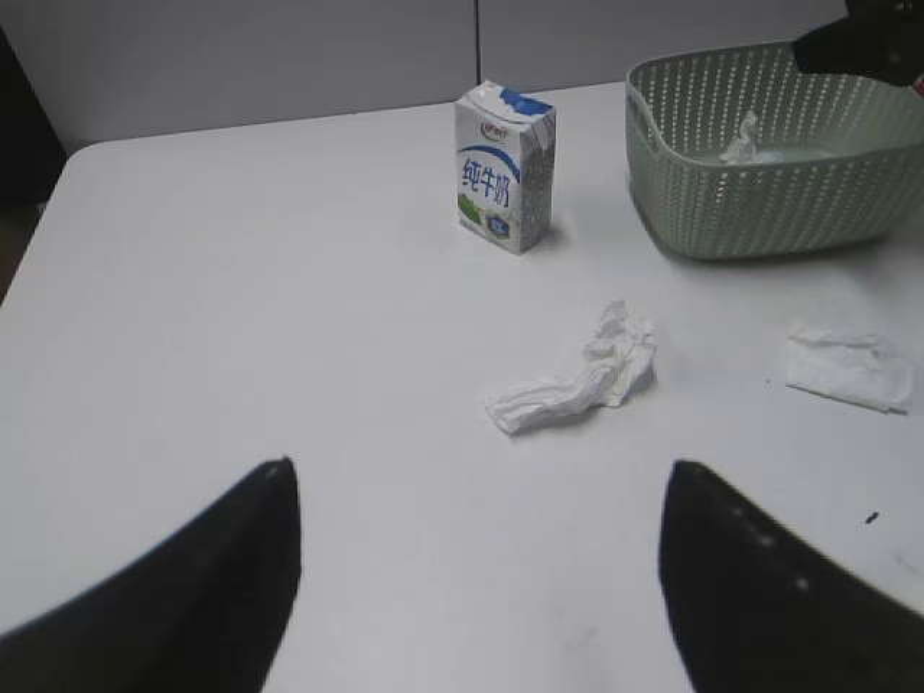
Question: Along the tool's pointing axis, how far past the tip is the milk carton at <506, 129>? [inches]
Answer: around 14.7 in

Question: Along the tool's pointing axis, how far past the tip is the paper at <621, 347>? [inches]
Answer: around 11.9 in

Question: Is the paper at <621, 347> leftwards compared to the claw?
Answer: no

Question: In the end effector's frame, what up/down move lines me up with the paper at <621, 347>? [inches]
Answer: down 3.7 in

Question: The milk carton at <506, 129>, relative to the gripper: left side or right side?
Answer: right

